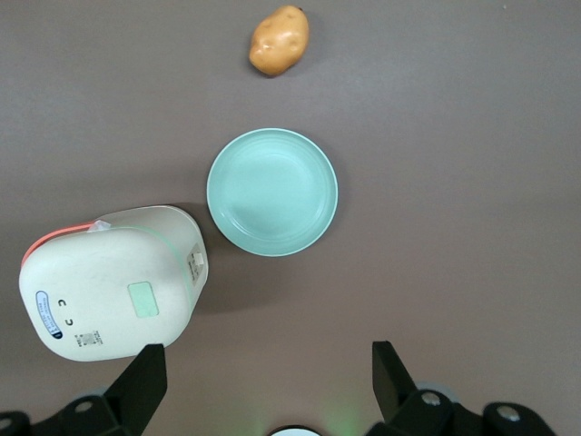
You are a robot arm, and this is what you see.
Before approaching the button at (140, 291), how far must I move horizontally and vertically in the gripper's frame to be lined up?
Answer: left: 16.8 centimeters / down: 6.1 centimeters
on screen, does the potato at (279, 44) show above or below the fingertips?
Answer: above
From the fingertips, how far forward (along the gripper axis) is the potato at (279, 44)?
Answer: around 33.3 centimeters
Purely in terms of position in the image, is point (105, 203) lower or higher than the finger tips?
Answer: higher
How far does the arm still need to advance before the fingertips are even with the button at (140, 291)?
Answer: around 23.7 centimeters
